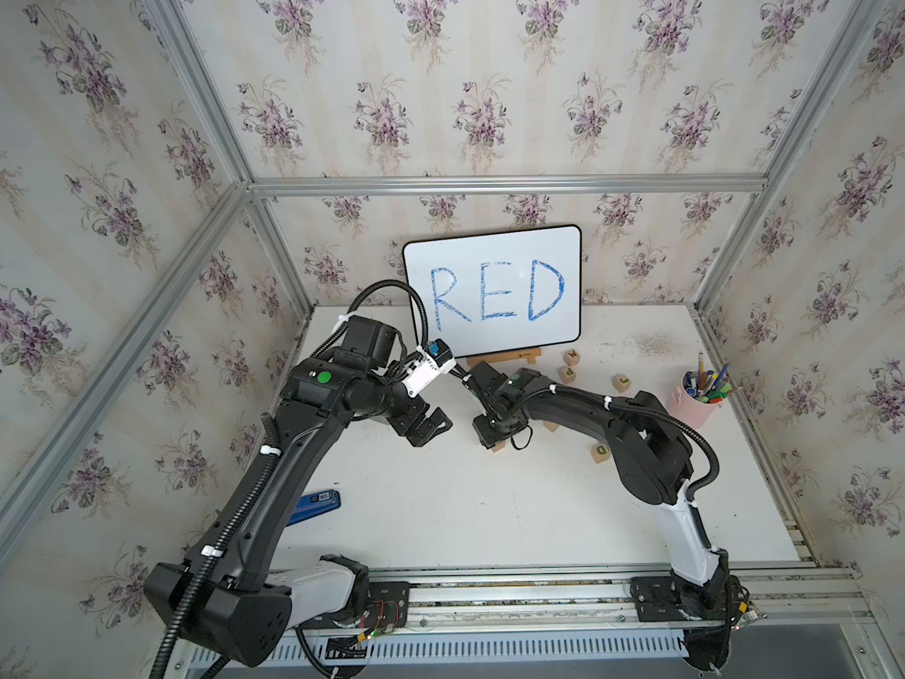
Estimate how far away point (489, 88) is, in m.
0.84
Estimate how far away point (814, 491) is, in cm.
87.3
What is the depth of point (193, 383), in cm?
81.1
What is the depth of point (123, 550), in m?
0.65
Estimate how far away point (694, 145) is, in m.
0.93
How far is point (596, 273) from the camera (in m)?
1.18
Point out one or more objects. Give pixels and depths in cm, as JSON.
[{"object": "coloured pens in cup", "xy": [705, 386], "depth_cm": 92.8}]
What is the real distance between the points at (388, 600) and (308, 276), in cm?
84.4
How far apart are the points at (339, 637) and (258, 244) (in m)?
0.87
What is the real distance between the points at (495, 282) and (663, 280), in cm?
54.9
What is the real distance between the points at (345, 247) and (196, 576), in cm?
88.2
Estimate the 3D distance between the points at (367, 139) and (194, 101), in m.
0.32
